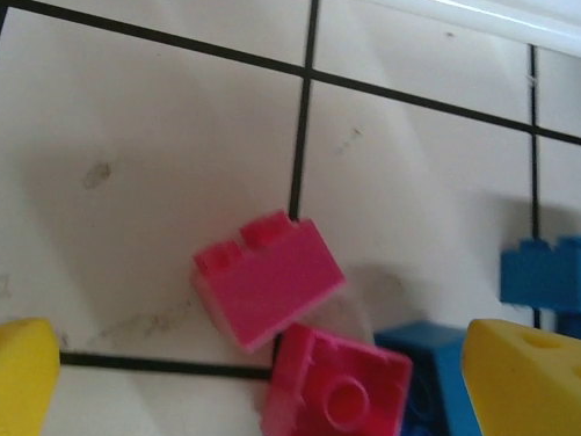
Which way, right or left in the camera's view, would the blue brick located at (576, 276) move if kicked on the side turned toward the pink lego located at (260, 284)?
(A) right
(B) left
(A) right
Would light from a torch held at the blue brick located at (576, 276) have to travel right or left across the picture to reach the pink lego located at (260, 284)?
(A) right
(B) left
(B) left
